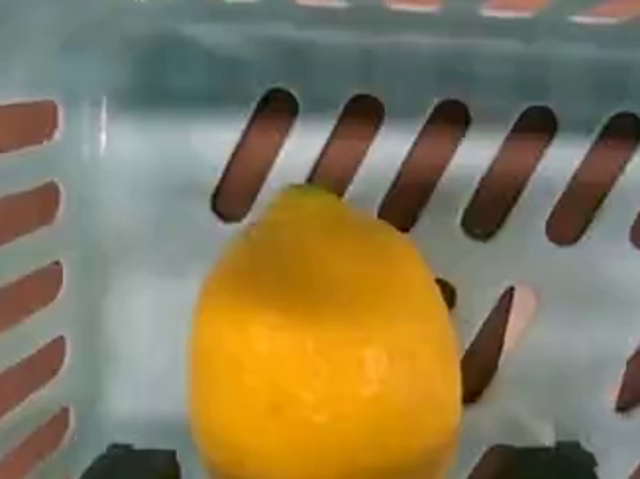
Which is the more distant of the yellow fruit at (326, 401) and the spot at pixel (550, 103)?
the spot at pixel (550, 103)

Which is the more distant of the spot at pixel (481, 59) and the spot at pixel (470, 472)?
the spot at pixel (470, 472)

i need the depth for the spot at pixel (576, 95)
18.3 cm

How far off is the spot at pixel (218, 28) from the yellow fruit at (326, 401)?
9.8 cm

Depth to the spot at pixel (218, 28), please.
19.1 cm

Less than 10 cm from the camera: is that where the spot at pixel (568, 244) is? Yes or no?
no

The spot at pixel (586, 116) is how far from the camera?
18.4 cm

